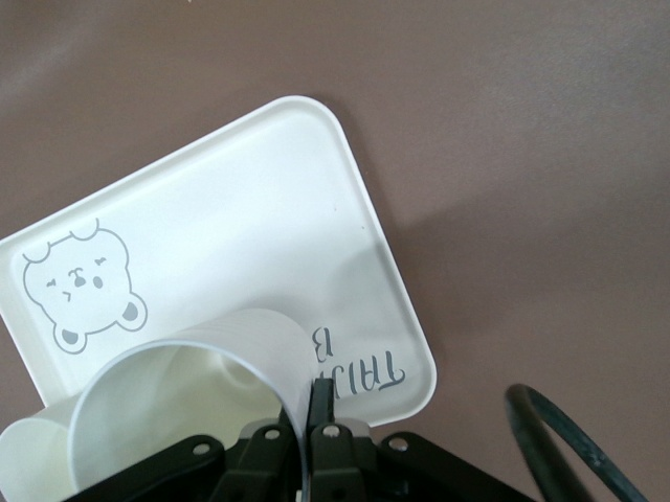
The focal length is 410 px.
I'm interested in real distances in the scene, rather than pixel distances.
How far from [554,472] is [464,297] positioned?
0.151 m

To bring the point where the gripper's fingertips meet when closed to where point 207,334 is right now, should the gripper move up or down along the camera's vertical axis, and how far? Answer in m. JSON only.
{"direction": "up", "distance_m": 0.032}

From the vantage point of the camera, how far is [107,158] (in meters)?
0.293

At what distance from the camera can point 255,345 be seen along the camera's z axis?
141 mm

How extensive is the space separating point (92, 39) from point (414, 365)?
316 mm

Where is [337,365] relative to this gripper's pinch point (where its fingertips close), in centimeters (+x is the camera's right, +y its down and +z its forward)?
(1.1, 1.8, 11.6)

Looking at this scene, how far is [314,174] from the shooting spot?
26.2cm

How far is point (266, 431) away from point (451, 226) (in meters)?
0.177

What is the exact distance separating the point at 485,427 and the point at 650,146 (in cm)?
19.7

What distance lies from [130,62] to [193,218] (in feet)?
0.379

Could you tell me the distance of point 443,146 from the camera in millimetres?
246

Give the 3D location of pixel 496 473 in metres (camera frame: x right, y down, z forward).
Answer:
(0.108, 0.149, 0.272)

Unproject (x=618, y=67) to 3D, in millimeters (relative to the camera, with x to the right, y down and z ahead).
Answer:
(155, -103, 222)

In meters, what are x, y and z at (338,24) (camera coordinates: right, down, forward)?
(0.001, -0.140, 0.247)

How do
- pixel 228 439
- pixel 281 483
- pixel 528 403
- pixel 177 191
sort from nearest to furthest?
pixel 281 483, pixel 528 403, pixel 228 439, pixel 177 191

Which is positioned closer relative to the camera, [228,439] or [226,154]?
[228,439]

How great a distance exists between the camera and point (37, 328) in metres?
0.328

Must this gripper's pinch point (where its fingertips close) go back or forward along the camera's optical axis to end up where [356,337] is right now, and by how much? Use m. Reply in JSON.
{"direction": "forward", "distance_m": 0.110}

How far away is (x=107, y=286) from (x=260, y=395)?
0.567 feet

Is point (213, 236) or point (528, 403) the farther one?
point (213, 236)

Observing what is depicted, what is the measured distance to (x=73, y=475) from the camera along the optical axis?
5.03 inches

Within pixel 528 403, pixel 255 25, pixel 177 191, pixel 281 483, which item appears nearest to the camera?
pixel 281 483

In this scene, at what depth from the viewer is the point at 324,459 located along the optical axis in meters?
0.103

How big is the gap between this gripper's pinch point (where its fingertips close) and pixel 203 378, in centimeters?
7.1

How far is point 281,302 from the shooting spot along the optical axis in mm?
282

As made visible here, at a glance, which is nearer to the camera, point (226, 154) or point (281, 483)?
point (281, 483)

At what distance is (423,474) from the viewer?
97 millimetres
